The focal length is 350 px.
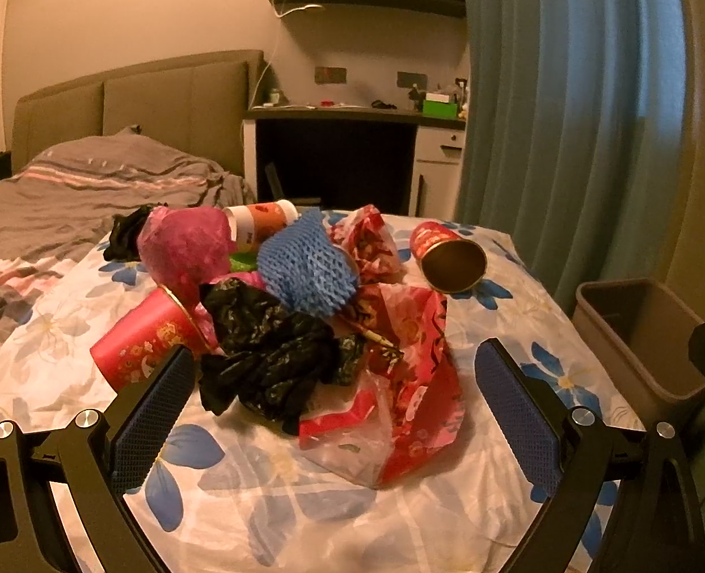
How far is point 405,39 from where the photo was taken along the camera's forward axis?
1535 millimetres

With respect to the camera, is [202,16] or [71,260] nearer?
[71,260]

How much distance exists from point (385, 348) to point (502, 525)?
0.497 feet

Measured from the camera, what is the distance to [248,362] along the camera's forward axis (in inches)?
8.26

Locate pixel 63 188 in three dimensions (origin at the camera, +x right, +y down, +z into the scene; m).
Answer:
(-1.300, -0.406, 1.103)

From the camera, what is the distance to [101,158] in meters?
1.206

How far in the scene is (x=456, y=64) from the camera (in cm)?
161.4

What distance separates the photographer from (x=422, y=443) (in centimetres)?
20.5

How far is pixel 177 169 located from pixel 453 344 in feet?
4.763

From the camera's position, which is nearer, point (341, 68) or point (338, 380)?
point (338, 380)

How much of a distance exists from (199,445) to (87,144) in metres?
1.780

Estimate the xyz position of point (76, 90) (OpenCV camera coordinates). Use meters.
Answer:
(-1.624, -1.107, 1.288)

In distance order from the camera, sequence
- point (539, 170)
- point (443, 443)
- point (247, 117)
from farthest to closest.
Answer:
point (247, 117)
point (539, 170)
point (443, 443)

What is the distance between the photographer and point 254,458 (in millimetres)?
197

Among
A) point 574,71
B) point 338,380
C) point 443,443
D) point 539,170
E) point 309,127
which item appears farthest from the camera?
point 309,127

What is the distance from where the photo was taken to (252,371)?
8.30 inches

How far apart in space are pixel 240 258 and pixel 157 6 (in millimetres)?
2010

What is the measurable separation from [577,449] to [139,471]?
4.05 inches

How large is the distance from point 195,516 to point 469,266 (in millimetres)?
341

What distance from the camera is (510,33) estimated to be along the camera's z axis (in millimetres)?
826

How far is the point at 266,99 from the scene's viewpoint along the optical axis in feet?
5.172

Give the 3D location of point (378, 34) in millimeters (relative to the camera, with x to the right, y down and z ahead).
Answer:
(161, -1360, 1511)

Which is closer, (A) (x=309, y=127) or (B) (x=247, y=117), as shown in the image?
(B) (x=247, y=117)
